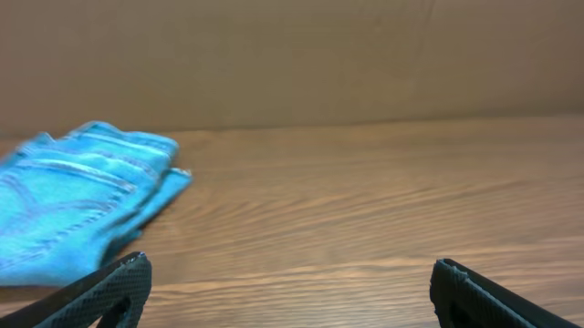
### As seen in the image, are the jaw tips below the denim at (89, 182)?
Yes.

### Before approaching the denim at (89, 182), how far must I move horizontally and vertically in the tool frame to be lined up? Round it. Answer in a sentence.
The sideways and vertical offset from the gripper's axis to the denim at (89, 182) is 9 inches left and 4 inches down.

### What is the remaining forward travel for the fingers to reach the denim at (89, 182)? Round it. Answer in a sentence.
The axial distance from the jaws to the denim at (89, 182) is 9 inches.

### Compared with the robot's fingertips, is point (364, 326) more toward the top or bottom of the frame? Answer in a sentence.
Point (364, 326) is nearer the bottom of the frame than the robot's fingertips.

